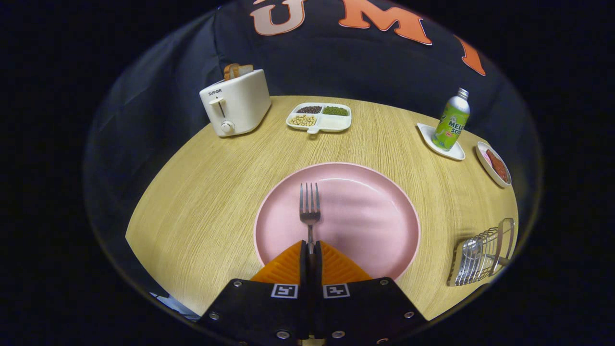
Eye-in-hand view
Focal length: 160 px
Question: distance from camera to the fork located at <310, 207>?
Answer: The camera is 197 millimeters from the fork located at <310, 207>.

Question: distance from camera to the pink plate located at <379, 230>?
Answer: The camera is 171 millimeters from the pink plate located at <379, 230>.

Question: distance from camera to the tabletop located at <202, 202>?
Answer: The camera is 215 millimeters from the tabletop located at <202, 202>.

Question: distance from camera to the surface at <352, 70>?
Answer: The camera is 439 millimeters from the surface at <352, 70>.

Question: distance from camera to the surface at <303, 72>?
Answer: The camera is 504 millimeters from the surface at <303, 72>.

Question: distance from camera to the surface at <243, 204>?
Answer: The camera is 211 millimeters from the surface at <243, 204>.

